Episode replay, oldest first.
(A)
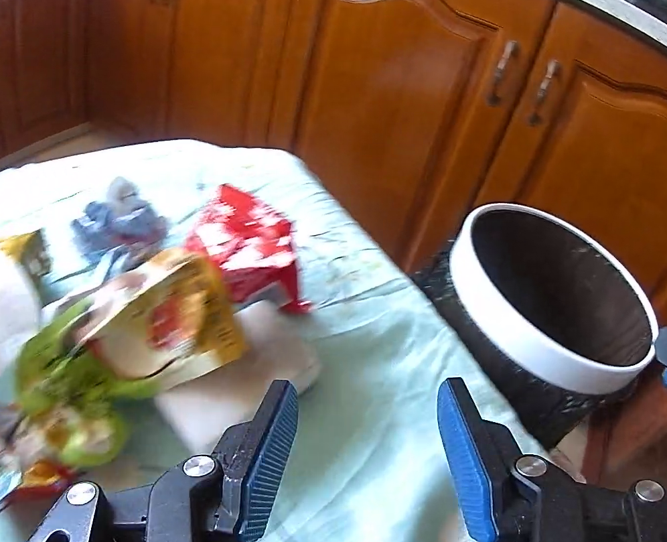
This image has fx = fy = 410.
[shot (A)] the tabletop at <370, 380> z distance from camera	226 mm
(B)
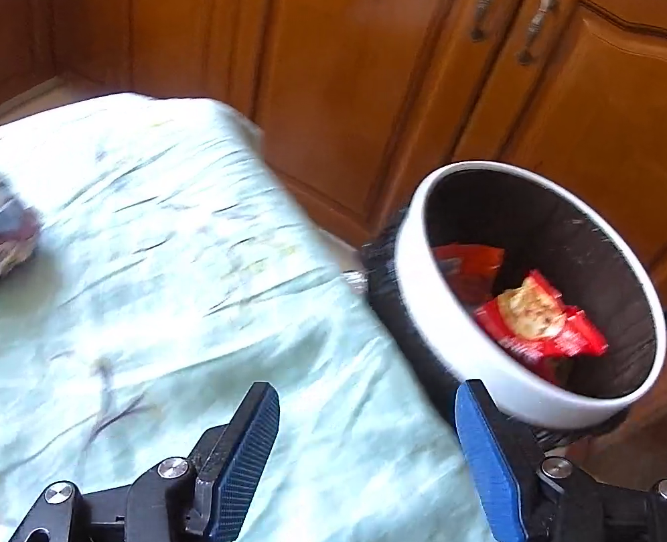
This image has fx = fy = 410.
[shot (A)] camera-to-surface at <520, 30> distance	486 mm
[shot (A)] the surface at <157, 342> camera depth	167 mm
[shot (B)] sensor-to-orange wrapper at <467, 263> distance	286 mm
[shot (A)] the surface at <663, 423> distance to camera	521 mm
